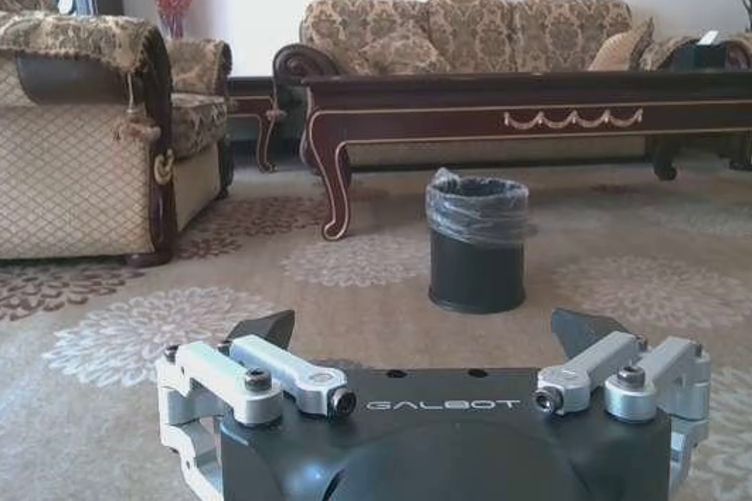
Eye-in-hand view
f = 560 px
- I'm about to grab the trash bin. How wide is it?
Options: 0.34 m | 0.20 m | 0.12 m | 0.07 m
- 0.20 m
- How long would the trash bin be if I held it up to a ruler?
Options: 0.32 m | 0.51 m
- 0.32 m
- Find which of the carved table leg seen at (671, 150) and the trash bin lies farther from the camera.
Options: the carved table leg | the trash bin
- the carved table leg
